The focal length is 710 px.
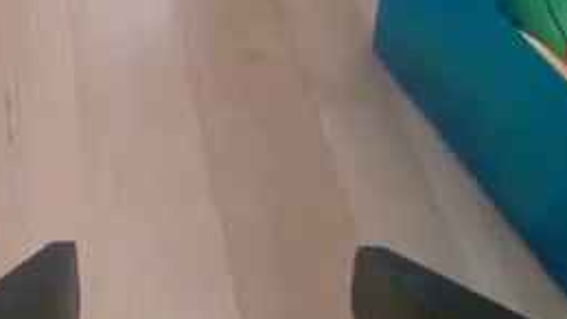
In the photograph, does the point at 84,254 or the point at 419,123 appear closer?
the point at 84,254

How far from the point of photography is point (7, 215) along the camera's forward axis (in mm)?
244

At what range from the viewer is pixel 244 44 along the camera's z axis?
316 mm

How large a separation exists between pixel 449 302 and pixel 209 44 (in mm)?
238

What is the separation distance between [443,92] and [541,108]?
4.9 cm

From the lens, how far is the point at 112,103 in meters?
0.28

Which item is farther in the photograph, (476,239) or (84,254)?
(476,239)

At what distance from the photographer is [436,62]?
280 millimetres

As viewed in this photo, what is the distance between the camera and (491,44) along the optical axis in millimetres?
250

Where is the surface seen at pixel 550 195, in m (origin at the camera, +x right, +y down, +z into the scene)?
(0.085, 0.012, 0.253)

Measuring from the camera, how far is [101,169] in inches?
10.35

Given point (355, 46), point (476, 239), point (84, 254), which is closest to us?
point (84, 254)

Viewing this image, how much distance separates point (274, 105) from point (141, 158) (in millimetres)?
61

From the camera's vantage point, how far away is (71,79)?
0.29 m

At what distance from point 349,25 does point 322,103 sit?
0.168 feet

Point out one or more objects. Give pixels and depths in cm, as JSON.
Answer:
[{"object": "blue tupperware", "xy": [539, 114], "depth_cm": 24.3}]

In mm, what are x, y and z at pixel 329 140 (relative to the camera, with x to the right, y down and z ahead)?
(16, -7, 289)

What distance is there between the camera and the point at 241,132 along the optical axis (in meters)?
0.28
